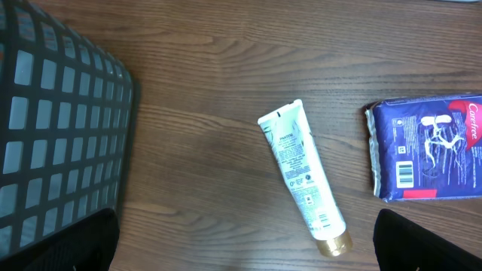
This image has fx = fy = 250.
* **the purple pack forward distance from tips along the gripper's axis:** 19.5 centimeters
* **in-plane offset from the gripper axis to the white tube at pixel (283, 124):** 5.9 centimeters to the right and 6.6 centimeters down
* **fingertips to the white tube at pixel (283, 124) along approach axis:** 24.9 centimeters
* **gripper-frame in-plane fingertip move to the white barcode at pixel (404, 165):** 19.9 centimeters to the right and 9.1 centimeters down
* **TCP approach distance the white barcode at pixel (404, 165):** 18.2 centimeters
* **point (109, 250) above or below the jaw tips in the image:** below
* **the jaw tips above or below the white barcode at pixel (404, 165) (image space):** below
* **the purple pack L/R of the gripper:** right
